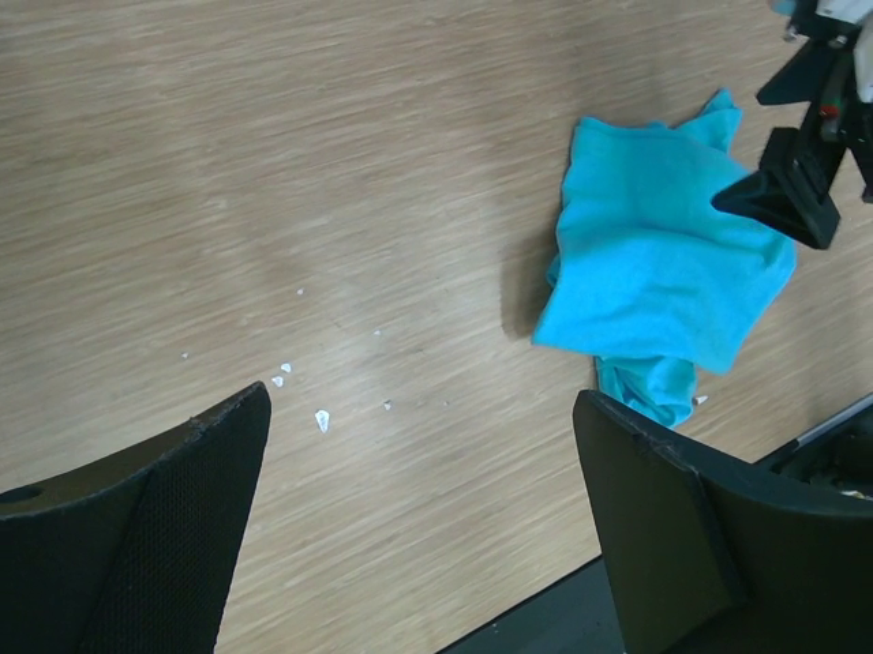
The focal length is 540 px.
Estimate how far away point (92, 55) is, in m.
0.294
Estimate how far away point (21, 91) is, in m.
0.286
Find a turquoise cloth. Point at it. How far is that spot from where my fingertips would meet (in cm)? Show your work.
Where the fingertips would meet: pixel (425, 395), depth ≈ 14.9 cm
Turquoise cloth: pixel (664, 279), depth ≈ 39.2 cm
Forward = object depth − fingertip depth = 39.2 − 14.9 = 24.3 cm
Right of the fingertips ≈ 17.0 cm
Down from the fingertips ≈ -5.5 cm
Distance = √(forward² + right² + down²) = √(24.3² + 17.0² + (-5.5)²) = 30.2 cm
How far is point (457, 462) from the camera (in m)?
0.413
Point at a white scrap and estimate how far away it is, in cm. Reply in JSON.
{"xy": [322, 416], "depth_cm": 37.0}
